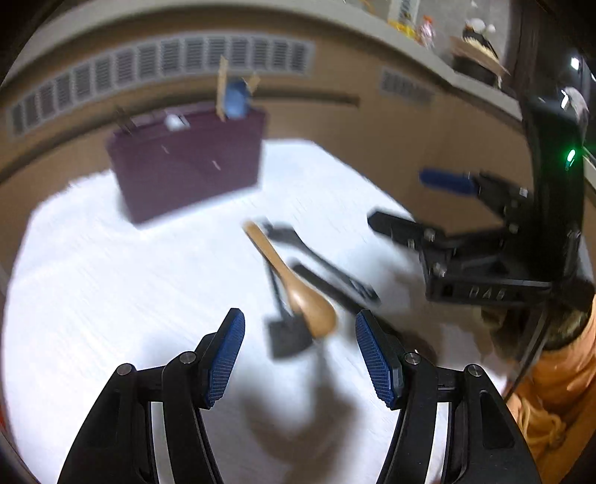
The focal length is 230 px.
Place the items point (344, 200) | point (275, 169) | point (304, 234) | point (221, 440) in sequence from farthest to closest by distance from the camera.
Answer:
point (275, 169) → point (344, 200) → point (304, 234) → point (221, 440)

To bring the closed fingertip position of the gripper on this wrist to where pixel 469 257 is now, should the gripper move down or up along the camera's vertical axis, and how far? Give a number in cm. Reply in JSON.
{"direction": "up", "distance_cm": 3.2}

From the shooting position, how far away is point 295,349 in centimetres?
15.9

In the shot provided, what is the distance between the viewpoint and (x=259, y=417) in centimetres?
11.9

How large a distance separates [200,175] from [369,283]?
0.692 feet

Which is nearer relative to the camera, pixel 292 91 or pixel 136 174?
pixel 136 174

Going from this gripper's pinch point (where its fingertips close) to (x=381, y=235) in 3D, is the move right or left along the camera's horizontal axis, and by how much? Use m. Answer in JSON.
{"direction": "right", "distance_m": 0.057}

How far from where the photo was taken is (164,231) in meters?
0.218

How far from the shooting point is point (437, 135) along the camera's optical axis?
64.9 cm

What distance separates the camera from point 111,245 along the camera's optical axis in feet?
0.625

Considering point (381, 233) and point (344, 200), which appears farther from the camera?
point (344, 200)

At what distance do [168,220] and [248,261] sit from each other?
115mm

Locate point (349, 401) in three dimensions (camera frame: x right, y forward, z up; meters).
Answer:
(0.036, 0.134, -0.105)

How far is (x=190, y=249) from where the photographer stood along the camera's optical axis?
0.682 ft

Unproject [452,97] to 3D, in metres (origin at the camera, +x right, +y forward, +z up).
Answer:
(0.536, 0.525, 0.539)

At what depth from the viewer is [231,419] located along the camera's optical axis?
11.5 centimetres

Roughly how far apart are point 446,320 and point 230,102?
362 millimetres

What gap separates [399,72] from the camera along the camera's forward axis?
1.372ft

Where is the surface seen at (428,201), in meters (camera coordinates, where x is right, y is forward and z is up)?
(0.523, 0.798, 0.202)

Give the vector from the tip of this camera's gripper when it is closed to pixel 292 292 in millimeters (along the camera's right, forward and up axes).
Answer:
(-4, 56, 2)

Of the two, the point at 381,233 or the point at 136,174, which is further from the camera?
the point at 136,174

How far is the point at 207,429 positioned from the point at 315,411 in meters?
0.074

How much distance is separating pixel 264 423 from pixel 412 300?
0.567 feet

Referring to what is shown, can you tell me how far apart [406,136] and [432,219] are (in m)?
0.368

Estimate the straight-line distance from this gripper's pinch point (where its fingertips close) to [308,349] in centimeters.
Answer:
4.8

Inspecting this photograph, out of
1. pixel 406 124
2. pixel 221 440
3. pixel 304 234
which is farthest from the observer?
pixel 406 124

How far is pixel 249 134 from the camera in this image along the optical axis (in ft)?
0.748
